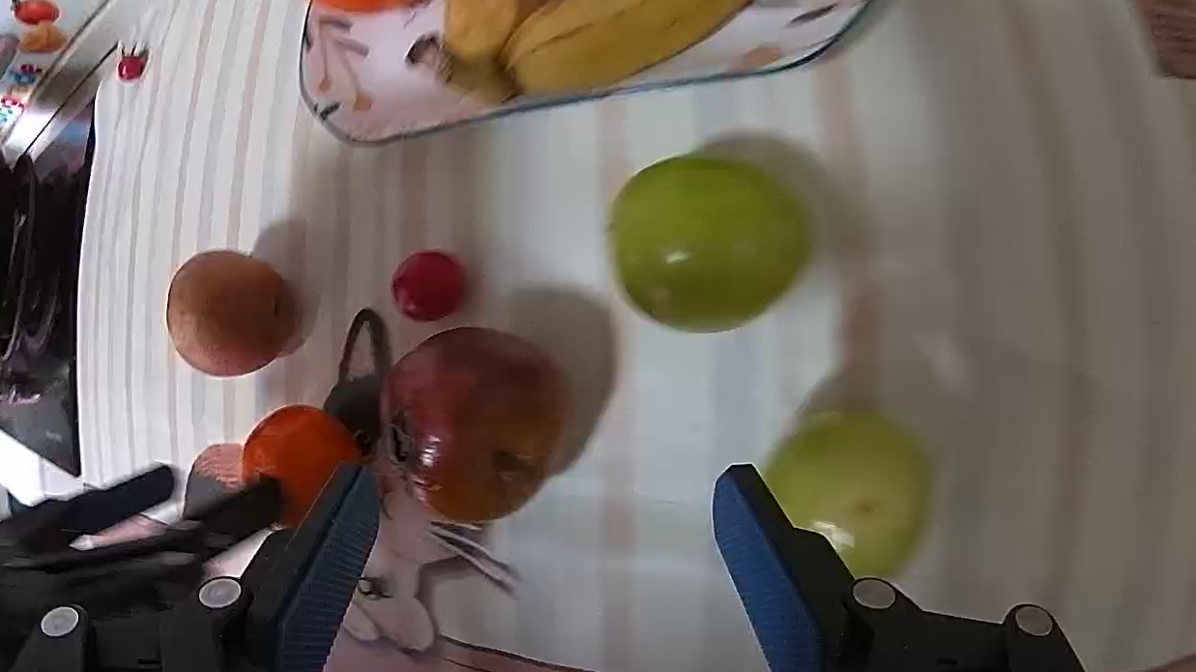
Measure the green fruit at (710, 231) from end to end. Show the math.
Actual size ~ 5.0 cm
Edge pixels: (710, 158), (710, 331)
Size in the image = 331 - 158 = 173 px
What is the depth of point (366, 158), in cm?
27.7
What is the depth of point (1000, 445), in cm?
15.1
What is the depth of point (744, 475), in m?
0.106
